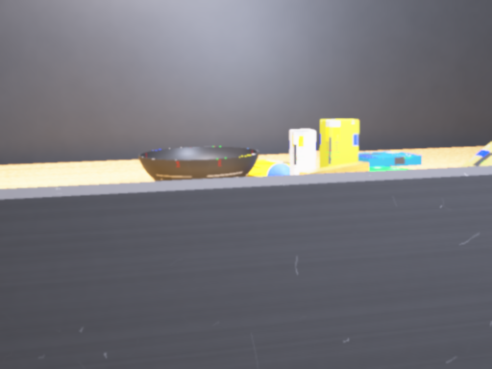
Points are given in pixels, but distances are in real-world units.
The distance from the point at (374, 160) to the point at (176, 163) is 0.447 metres.
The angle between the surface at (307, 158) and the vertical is 0°.
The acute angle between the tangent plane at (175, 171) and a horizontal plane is 63°.
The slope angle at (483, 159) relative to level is 37°.
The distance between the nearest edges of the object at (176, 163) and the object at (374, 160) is 0.281 metres.
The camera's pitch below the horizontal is 10°.
